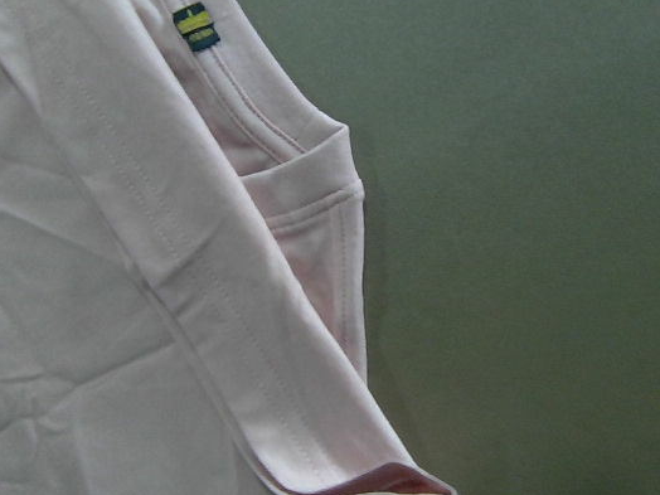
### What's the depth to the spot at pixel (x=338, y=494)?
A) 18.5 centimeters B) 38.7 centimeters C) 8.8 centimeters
A) 18.5 centimeters

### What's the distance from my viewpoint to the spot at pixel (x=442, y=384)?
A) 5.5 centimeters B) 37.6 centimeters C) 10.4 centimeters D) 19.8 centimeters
D) 19.8 centimeters

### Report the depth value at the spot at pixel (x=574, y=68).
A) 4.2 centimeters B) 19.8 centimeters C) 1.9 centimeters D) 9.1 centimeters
B) 19.8 centimeters

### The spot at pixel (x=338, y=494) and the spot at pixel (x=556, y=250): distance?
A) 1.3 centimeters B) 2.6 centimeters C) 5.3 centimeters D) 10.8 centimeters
D) 10.8 centimeters

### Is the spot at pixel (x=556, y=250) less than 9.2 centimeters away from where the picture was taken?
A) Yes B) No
B) No

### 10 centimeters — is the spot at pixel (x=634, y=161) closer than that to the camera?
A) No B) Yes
A) No

